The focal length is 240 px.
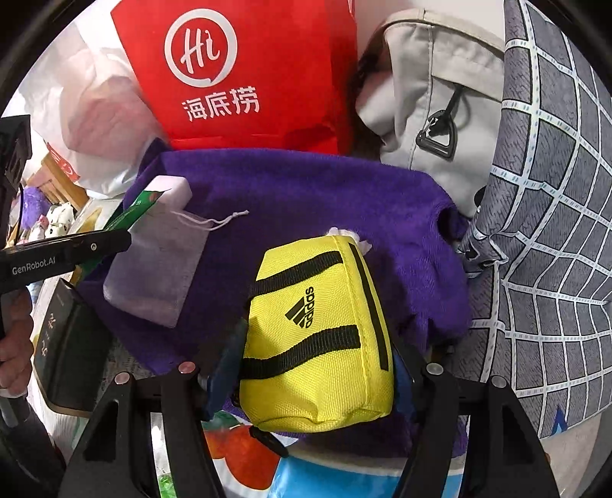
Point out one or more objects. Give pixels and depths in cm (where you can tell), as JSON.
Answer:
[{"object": "drawstring pouch", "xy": [157, 264], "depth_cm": 17.6}, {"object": "dark box", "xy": [69, 345]}, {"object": "sponge", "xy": [172, 192], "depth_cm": 20.3}, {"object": "grey backpack", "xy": [432, 100], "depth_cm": 13.5}, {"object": "grey checked cloth", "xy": [547, 230]}]

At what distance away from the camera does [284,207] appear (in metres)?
0.21

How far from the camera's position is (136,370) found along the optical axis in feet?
0.49

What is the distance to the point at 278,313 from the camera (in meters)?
0.11

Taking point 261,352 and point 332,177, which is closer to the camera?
point 261,352

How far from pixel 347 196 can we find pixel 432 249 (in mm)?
93

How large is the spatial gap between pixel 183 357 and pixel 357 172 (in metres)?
0.21

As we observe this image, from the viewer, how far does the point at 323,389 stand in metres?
0.08

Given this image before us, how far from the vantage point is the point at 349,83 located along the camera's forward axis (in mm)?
168

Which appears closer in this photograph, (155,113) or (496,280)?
(496,280)

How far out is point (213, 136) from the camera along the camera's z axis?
21.7 centimetres

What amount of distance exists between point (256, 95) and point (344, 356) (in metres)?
0.20

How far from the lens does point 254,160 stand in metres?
0.22

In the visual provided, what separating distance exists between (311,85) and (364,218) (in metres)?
0.12

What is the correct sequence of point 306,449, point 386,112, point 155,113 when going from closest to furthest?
point 306,449 < point 386,112 < point 155,113

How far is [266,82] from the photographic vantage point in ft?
0.50

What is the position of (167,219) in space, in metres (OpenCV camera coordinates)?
(-0.132, -0.038, 0.186)

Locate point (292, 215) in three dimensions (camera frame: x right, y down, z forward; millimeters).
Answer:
(-17, -40, 204)
